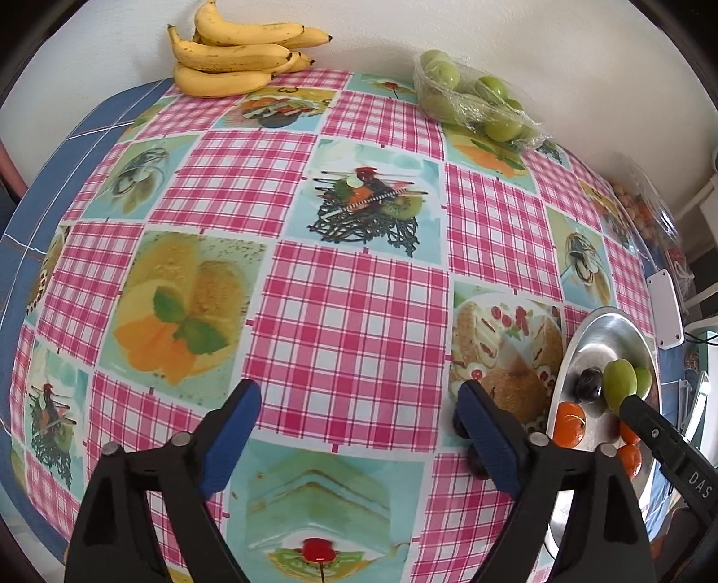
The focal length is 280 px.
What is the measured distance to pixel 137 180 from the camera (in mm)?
190

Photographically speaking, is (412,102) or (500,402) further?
(412,102)

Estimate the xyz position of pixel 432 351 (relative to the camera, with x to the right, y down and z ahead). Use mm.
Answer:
(49, 28, 173)

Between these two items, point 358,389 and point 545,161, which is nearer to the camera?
point 358,389

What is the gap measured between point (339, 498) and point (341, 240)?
170 millimetres

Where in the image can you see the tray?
[597,332]

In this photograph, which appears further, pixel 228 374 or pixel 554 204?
pixel 554 204

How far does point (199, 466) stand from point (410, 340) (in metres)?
0.141

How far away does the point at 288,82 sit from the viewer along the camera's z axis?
0.894 ft

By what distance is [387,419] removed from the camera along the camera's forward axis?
0.507 ft

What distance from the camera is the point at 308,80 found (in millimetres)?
279

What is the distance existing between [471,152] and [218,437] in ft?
1.069

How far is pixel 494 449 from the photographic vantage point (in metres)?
0.076

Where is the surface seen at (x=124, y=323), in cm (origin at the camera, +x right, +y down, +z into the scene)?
(-17.1, 1.1, 14.8)

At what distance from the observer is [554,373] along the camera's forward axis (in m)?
0.179

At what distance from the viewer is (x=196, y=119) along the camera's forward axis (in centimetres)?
22.7

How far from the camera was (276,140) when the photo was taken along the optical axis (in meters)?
0.220

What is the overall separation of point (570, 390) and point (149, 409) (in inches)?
12.51
